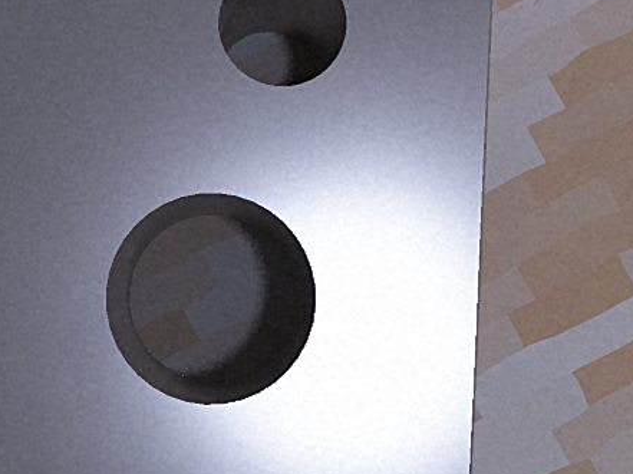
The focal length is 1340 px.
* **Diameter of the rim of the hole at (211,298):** 35 mm
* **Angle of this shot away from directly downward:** 5°
